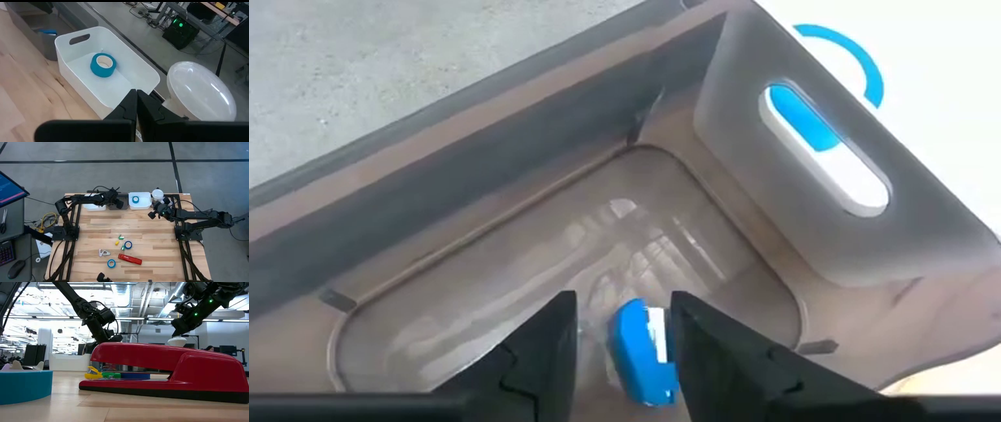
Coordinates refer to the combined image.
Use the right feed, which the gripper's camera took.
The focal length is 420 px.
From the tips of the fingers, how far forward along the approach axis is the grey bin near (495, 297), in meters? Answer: Still 0.059 meters.
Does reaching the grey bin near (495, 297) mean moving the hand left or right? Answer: Left for the grey bin near (495, 297).
